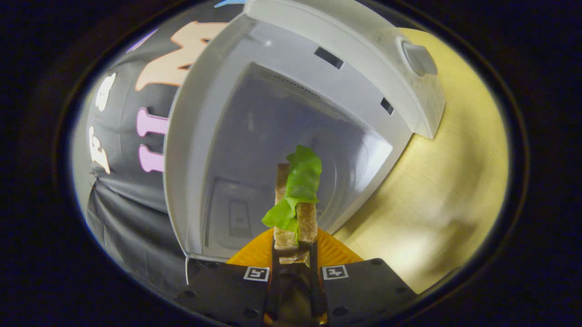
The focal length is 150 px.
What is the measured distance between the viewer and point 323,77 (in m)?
0.094

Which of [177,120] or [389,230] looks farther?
[389,230]

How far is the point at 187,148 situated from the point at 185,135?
0.011 metres

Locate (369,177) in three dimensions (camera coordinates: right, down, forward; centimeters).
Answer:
(11.3, 1.8, 19.2)

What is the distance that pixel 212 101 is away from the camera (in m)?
0.075

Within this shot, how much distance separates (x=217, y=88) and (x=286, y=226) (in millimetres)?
121

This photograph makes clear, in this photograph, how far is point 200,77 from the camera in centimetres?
6.0

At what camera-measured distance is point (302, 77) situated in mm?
91

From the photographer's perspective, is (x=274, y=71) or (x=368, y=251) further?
(x=368, y=251)

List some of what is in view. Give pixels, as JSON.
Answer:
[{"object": "control knob", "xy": [418, 56]}]

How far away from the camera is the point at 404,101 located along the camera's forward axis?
99mm

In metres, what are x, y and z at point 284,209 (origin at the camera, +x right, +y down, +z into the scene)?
(-0.006, 0.037, 0.106)

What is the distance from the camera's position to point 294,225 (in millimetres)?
103

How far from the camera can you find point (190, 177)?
9.4cm

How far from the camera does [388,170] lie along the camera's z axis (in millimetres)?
188

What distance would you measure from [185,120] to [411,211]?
0.271 meters

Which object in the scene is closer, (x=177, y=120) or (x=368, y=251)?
(x=177, y=120)

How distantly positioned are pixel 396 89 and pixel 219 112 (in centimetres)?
15.0
